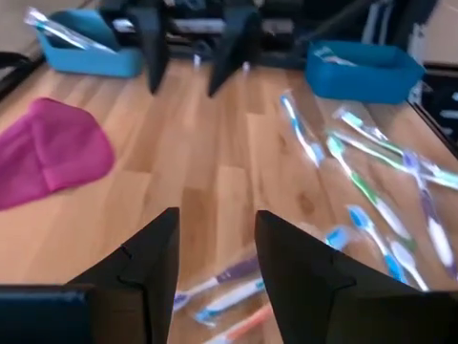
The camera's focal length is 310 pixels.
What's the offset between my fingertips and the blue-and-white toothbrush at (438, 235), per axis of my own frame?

Head 26.4 centimetres right, 12.4 centimetres down and 20.0 centimetres forward.

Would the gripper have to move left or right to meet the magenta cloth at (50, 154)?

Left, I think.

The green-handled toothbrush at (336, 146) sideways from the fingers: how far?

Should be 20.3 centimetres right.

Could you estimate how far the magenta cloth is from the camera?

Roughly 40.6 centimetres.

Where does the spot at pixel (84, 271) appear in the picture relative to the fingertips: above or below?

In the picture, the spot at pixel (84, 271) is below the fingertips.

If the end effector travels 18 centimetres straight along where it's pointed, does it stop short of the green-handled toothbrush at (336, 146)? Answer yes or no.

yes

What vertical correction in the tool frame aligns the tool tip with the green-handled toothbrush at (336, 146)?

In the end effector's frame, the vertical correction needed to align with the green-handled toothbrush at (336, 146) is 6.1 centimetres down.

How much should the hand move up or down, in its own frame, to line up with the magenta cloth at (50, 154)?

In the gripper frame, the vertical correction needed to align with the magenta cloth at (50, 154) is 5.8 centimetres down.

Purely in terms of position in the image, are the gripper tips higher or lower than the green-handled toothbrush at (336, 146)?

In the image, the gripper tips appear lower than the green-handled toothbrush at (336, 146).

